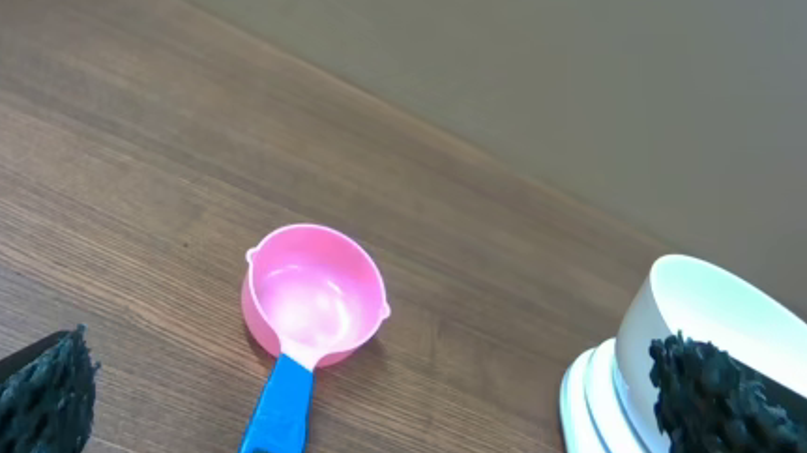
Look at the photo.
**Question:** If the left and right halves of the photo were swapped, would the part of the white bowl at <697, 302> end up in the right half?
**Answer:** no

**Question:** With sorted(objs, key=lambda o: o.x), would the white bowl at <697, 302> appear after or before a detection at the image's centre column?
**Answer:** after

